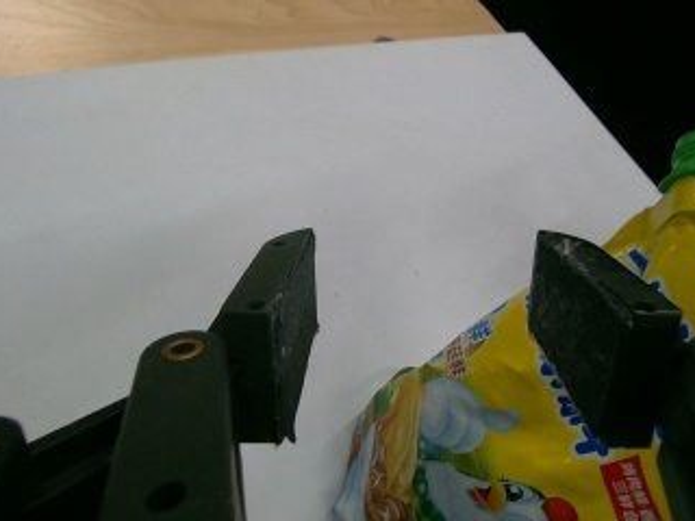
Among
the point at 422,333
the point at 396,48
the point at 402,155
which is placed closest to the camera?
the point at 422,333

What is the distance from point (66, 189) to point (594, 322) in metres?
0.245

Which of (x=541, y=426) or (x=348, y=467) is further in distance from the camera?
(x=348, y=467)

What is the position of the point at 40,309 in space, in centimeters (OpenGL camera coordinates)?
(-13.0, -2.1, -20.7)

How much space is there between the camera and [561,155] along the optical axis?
0.476 m

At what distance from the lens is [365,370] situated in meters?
0.258

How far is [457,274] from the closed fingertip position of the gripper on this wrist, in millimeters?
221

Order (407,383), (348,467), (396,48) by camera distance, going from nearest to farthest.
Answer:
(407,383) < (348,467) < (396,48)

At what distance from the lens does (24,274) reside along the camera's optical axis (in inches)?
8.30

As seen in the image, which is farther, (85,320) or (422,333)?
(422,333)

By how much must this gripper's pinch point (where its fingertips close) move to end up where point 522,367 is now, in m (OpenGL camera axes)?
(0.043, -0.031, -0.047)

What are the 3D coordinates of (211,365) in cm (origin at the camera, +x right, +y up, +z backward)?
(-1.9, -1.5, -6.8)

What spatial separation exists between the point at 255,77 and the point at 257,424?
304 mm

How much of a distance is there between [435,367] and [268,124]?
0.207 metres

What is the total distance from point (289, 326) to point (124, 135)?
0.752ft

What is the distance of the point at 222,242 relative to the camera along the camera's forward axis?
259 mm

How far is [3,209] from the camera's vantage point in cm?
22.1

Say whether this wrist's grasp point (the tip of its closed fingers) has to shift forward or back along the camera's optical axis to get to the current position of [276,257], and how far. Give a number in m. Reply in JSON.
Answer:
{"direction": "back", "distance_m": 0.018}

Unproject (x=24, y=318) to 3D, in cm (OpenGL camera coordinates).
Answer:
(-13.4, -2.4, -20.3)

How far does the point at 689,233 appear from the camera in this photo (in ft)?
0.453

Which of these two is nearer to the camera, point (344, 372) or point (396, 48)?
point (344, 372)

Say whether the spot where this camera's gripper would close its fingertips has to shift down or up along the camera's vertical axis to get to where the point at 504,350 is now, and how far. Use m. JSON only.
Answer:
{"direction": "down", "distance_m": 0.026}

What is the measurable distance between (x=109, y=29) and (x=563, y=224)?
1.271 ft

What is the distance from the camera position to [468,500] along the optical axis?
0.520 ft

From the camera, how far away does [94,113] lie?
26.5 centimetres

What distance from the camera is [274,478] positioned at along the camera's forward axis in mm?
211

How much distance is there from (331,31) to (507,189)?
22.1cm
